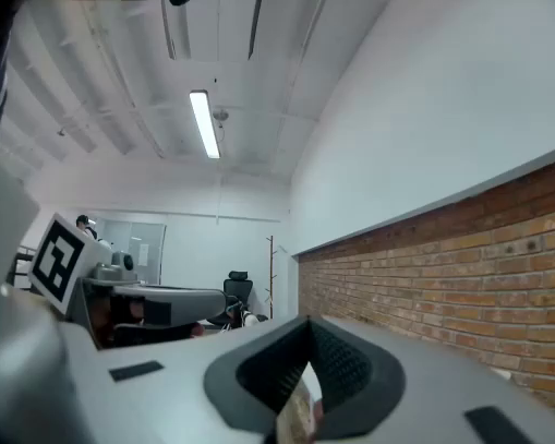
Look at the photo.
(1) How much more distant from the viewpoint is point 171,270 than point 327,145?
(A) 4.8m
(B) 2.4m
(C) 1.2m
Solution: (C) 1.2m
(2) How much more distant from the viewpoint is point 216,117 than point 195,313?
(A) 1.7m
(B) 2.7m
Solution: (A) 1.7m
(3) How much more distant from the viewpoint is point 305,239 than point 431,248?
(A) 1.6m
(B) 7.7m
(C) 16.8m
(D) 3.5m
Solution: (A) 1.6m
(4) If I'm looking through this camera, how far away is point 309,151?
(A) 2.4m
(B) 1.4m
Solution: (A) 2.4m
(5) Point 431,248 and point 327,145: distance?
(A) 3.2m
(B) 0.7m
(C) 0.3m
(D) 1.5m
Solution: (D) 1.5m
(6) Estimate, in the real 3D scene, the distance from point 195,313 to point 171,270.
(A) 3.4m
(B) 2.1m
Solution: (A) 3.4m
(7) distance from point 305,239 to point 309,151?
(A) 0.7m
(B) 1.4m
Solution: (B) 1.4m
